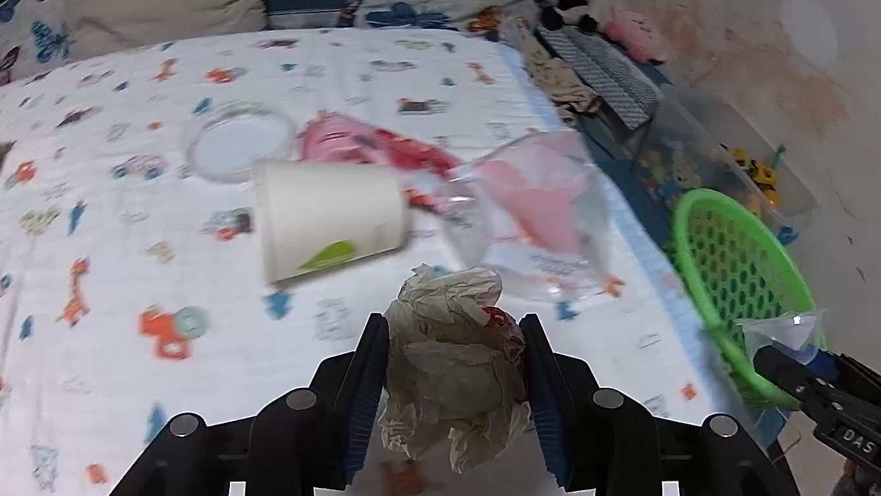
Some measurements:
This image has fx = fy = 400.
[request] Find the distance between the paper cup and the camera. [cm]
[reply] roughly 19.9 cm
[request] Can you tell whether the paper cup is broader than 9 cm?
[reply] no
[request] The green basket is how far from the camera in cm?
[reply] roughly 43.7 cm
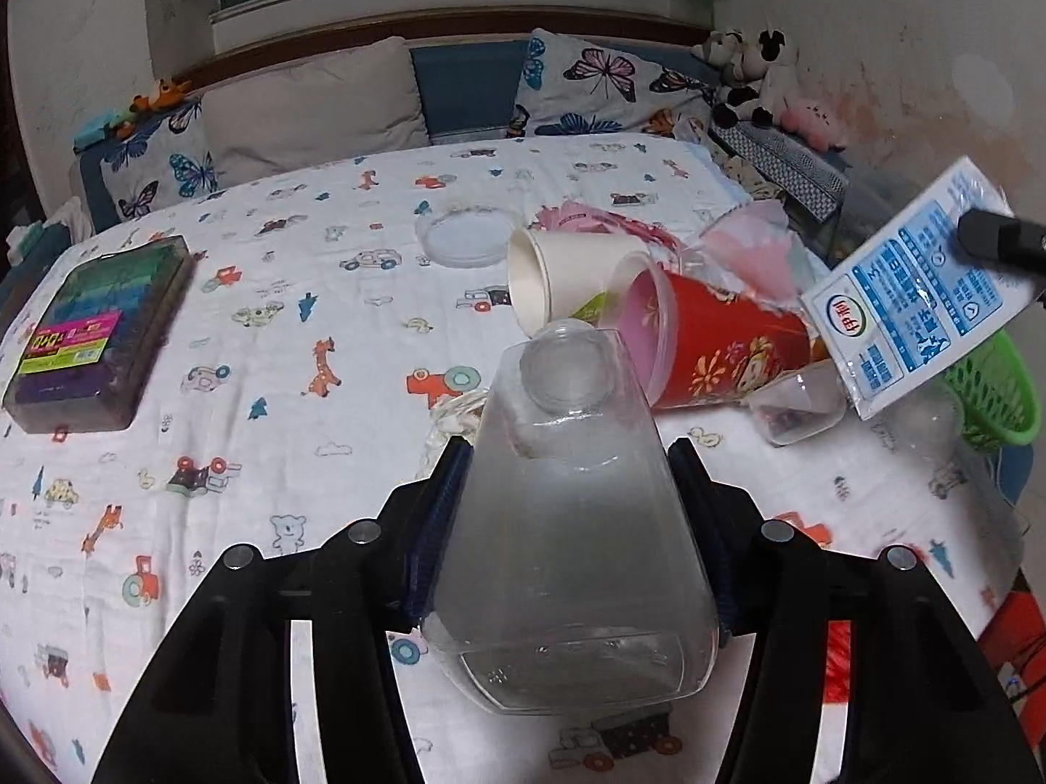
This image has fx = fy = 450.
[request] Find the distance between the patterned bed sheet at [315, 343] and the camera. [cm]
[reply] roughly 27.9 cm
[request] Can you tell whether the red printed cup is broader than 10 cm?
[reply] no
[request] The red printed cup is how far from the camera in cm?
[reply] roughly 20.9 cm
